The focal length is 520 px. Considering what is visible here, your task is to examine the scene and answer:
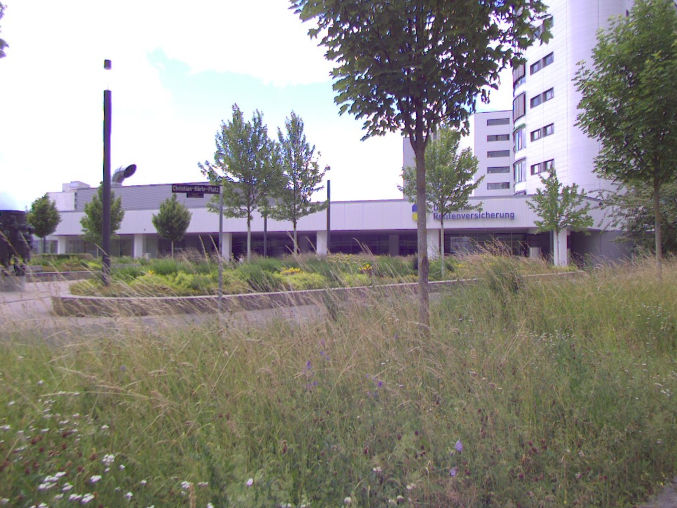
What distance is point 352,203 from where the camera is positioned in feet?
148

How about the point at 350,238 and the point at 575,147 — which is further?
the point at 350,238

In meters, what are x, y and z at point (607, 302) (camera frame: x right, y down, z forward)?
(3.73, 0.65, 7.36)

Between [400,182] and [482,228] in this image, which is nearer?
[400,182]

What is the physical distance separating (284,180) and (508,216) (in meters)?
25.9

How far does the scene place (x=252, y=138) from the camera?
20790mm

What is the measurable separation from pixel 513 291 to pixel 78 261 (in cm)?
3185

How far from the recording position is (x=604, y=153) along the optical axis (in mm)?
12201

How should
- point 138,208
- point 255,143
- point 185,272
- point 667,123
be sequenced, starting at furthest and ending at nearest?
point 138,208, point 255,143, point 185,272, point 667,123

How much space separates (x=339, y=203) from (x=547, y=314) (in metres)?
38.4

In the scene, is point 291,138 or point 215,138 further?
point 291,138

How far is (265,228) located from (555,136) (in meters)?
28.2

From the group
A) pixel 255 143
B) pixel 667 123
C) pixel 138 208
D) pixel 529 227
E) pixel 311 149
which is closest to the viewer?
pixel 667 123

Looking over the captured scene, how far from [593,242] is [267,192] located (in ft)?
109

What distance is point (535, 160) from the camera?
52.4m

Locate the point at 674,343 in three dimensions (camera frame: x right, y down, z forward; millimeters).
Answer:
(4072, 1041, 6456)

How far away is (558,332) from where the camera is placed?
6335 mm

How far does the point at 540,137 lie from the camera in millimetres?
51547

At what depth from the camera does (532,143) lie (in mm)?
52656

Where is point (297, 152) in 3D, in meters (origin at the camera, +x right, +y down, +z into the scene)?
(-1.76, -4.24, 22.48)

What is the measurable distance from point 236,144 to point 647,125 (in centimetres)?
1318

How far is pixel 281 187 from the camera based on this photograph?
23188 mm

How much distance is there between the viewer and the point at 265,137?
1984 centimetres
